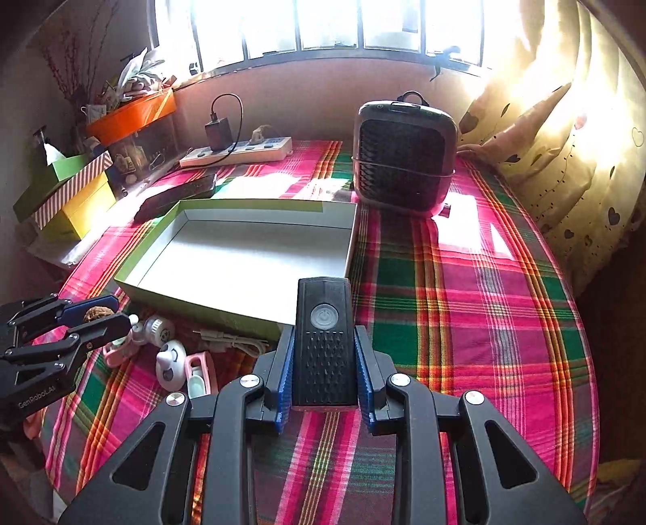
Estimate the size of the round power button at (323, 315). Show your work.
Actual size: about 1.3 cm
Edge pixels: (312, 310), (337, 323)
Apparent size = sqrt((337 - 312)^2 + (323 - 310)^2) = 28 px
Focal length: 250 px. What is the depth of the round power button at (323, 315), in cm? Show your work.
Distance = focal length * actual size / apparent size = 250 * 1.3 / 28 = 11.6 cm
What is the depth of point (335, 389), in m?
0.094
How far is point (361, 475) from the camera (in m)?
0.118
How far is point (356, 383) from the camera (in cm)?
9.6
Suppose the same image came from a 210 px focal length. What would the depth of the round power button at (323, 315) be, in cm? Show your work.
Distance = focal length * actual size / apparent size = 210 * 1.3 / 28 = 9.8 cm
